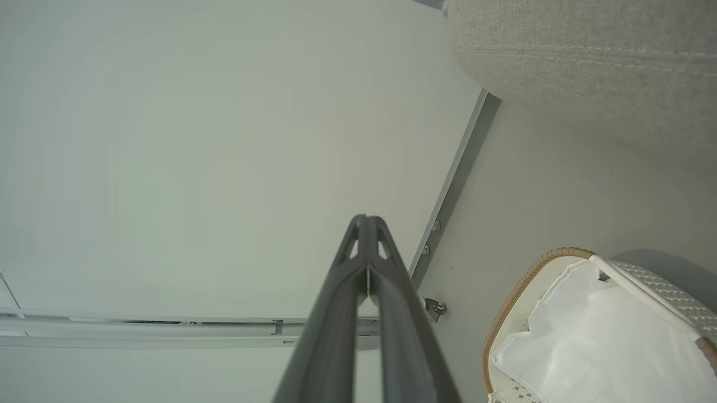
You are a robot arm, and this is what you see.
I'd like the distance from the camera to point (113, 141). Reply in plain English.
It's 55.9 centimeters away.
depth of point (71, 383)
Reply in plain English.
About 73.1 centimeters from the camera.
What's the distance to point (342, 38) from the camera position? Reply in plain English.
The camera is 55.3 centimeters from point (342, 38).
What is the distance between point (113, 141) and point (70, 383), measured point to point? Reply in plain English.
Roughly 72.7 centimeters.
